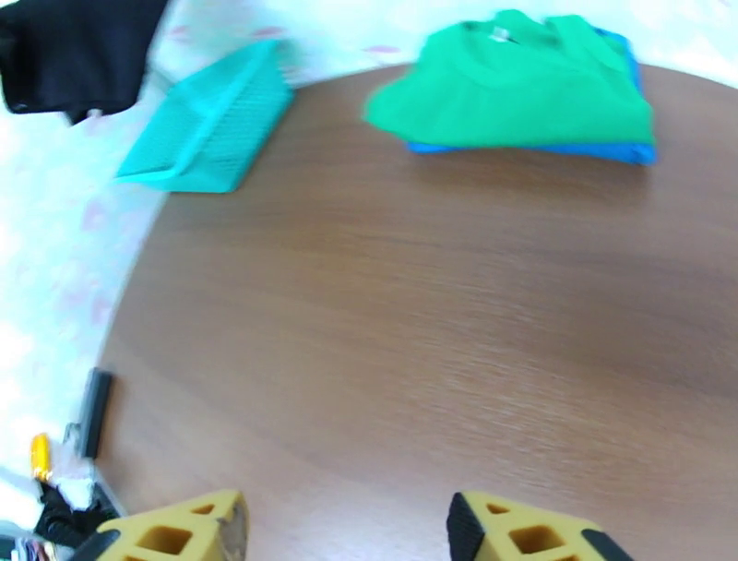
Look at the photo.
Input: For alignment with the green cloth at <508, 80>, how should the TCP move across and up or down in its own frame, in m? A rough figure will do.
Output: right by 0.12 m, up by 0.13 m
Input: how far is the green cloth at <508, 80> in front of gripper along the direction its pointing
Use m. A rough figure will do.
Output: 0.25 m
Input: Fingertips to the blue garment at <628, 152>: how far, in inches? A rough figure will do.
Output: 12 in
